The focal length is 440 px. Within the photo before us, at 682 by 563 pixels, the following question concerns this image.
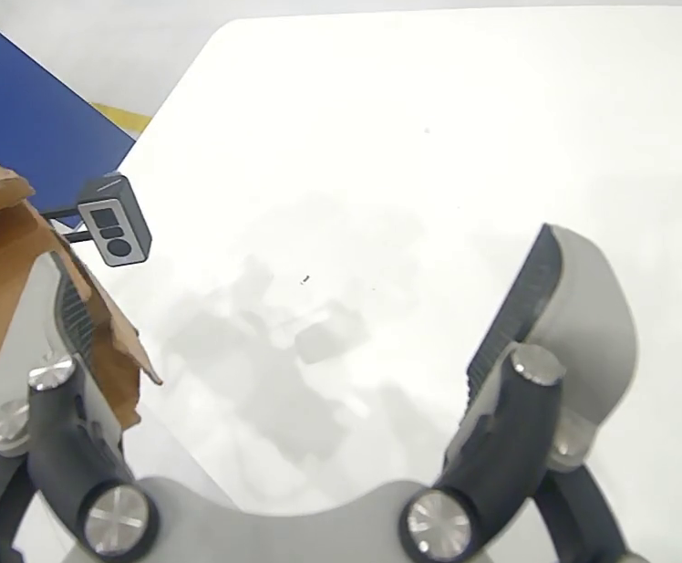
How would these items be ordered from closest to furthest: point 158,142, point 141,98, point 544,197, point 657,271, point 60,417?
point 60,417, point 657,271, point 544,197, point 158,142, point 141,98

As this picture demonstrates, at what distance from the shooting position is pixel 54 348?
3.48 inches

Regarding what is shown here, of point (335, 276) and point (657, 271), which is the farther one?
point (335, 276)

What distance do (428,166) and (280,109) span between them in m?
0.249

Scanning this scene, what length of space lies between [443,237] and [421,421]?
0.534 feet

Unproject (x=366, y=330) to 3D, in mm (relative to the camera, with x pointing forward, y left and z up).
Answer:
(419, -28, -43)

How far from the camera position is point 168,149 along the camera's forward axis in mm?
673

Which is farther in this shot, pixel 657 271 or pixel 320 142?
pixel 320 142

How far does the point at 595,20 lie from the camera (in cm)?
44.9

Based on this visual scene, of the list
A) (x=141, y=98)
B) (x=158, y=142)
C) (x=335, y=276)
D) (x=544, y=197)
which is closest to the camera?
(x=544, y=197)

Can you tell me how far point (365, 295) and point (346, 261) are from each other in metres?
0.043

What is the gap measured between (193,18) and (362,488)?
276.7cm

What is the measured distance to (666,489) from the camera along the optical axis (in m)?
0.303

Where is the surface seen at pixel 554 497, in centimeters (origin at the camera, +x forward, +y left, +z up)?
(8.3, -3.6, -3.6)

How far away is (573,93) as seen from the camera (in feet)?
1.409

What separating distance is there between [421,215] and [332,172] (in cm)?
12.6

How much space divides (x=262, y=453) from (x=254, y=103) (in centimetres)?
47.7

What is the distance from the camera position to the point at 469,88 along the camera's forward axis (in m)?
0.480

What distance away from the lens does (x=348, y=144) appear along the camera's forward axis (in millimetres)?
518

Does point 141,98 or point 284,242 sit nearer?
point 284,242

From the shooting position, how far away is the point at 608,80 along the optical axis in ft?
1.380

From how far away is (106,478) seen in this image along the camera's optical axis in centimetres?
6.7

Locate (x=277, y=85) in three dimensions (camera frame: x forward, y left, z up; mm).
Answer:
(621, 84, 295)
